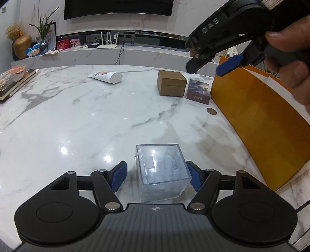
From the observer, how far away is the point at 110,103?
10.97 inches

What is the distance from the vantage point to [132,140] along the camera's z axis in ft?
0.689

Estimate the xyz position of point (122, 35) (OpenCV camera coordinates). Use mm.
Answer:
(-353, -991, 1281)

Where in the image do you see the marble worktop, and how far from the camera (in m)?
[77,120], 0.229 m

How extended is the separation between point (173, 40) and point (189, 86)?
1351 mm

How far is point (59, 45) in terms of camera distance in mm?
1252

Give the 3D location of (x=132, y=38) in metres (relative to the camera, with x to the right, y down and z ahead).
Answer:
(-0.248, -0.971, 1.323)

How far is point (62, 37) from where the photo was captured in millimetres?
1265

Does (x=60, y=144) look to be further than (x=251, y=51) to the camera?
Yes

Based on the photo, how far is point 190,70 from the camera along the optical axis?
0.170m

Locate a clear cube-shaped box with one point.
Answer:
(161, 171)

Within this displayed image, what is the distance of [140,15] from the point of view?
1.156m

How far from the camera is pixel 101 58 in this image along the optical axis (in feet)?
4.088

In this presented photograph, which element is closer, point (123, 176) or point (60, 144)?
point (123, 176)

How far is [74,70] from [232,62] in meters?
0.474

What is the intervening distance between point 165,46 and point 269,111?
1535 millimetres

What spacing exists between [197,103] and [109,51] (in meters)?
1.243

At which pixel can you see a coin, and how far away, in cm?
(211, 111), 30.3 cm

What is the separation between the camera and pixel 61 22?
1119mm

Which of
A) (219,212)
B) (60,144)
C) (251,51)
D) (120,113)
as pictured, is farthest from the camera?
(120,113)
